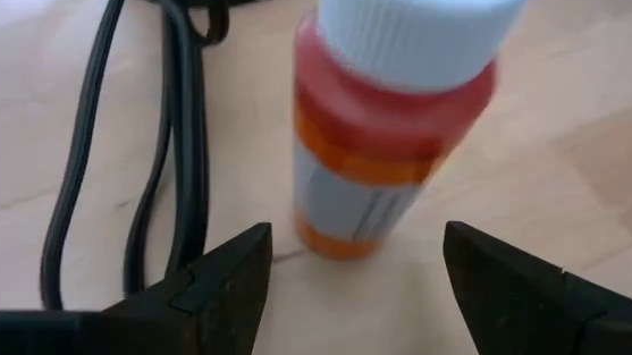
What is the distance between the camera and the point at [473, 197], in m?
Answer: 0.135 m
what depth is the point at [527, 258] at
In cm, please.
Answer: 8.0 cm
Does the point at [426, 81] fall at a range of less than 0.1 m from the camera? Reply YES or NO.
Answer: YES
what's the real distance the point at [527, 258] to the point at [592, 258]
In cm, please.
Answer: 6.9 cm
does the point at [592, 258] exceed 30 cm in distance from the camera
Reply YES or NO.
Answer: NO
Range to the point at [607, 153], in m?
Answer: 0.146 m
